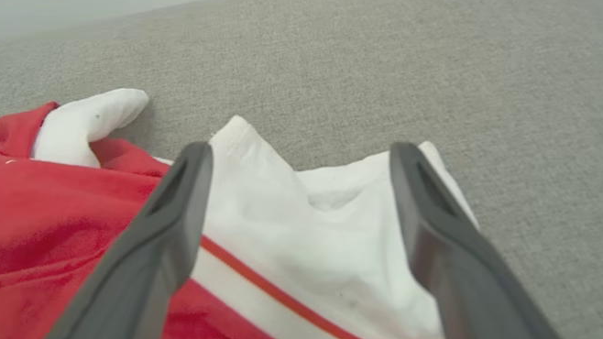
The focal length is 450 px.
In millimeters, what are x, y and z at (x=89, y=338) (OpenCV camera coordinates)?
(-30, 24, 65)

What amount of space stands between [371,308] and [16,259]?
11.9cm

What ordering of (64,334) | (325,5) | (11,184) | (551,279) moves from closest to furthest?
(64,334), (11,184), (551,279), (325,5)

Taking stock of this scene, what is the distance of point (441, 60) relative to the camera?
0.289 metres

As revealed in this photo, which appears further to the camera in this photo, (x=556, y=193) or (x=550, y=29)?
(x=550, y=29)

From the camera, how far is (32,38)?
1.326 feet

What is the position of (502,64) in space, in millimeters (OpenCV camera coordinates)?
(129, -68, 282)

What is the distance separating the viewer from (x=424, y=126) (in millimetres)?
250

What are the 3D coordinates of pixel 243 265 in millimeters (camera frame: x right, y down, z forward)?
(-19, 31, 148)

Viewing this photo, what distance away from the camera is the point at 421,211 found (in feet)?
0.280

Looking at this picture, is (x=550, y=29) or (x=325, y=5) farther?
(x=325, y=5)

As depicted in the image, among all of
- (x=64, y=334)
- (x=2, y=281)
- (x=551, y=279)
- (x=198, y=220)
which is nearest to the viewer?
(x=64, y=334)

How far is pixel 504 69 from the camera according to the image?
0.279 m

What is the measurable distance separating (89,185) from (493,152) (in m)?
0.193

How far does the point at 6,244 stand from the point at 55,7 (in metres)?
0.552

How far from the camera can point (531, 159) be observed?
0.754 ft

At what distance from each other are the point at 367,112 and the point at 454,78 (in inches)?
2.49

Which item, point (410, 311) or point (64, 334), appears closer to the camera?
point (64, 334)

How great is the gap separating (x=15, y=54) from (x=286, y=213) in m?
0.347

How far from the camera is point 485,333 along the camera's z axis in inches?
2.67

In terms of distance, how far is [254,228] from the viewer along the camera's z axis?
6.13 inches

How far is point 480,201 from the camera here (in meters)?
0.216

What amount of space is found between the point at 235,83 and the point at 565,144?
0.198 m
